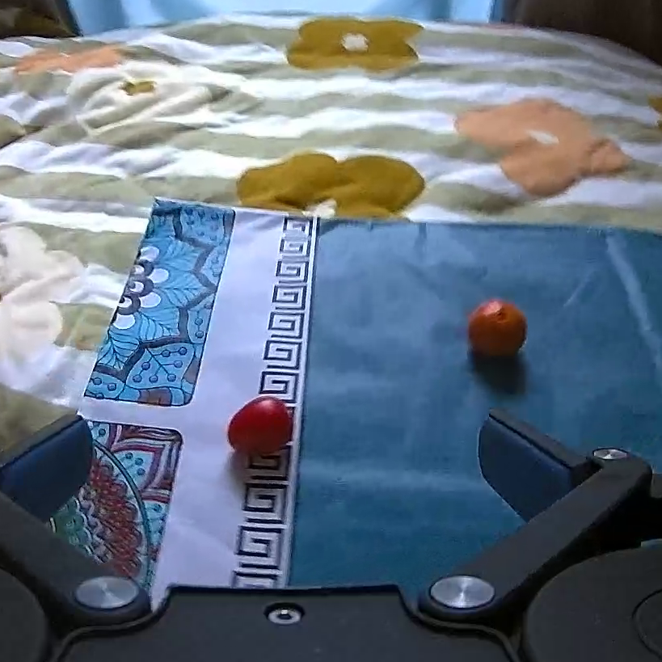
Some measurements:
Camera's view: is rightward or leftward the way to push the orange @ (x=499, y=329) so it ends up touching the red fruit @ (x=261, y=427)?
Leftward.
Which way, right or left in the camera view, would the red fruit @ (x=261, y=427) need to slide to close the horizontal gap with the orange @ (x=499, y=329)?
Right.
